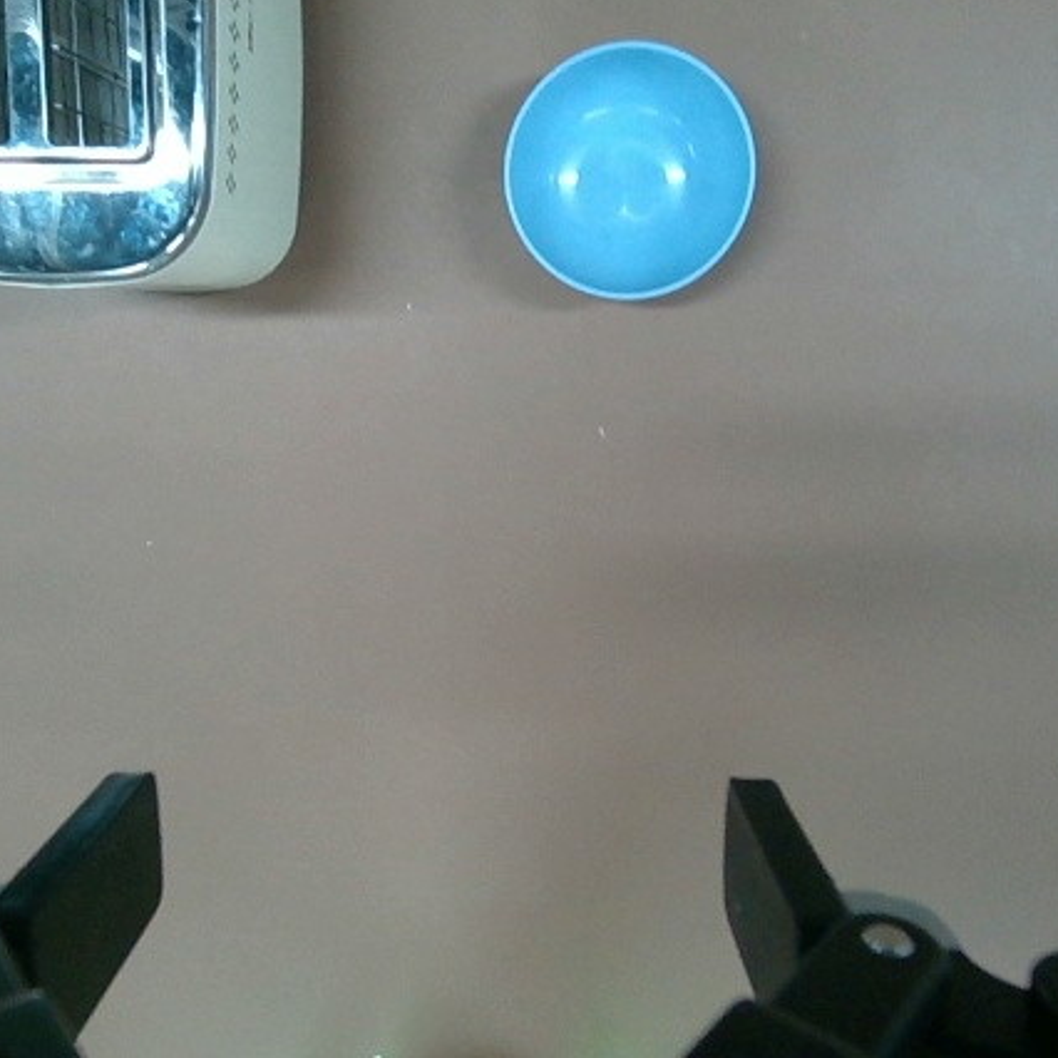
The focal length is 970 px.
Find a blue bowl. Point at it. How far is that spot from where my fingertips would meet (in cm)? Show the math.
Where the fingertips would meet: at (441, 836), depth ≈ 16.4 cm
Blue bowl: at (629, 152), depth ≈ 56.7 cm
Ahead = object depth − fingertip depth = 56.7 − 16.4 = 40.3 cm
Right of the fingertips ≈ 8.6 cm
Down from the fingertips ≈ -25.1 cm
Distance = √(ahead² + right² + down²) = √(40.3² + 8.6² + (-25.1)²) = 48.2 cm
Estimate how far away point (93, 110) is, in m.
0.436
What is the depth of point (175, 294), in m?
0.598
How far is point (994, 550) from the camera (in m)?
0.601
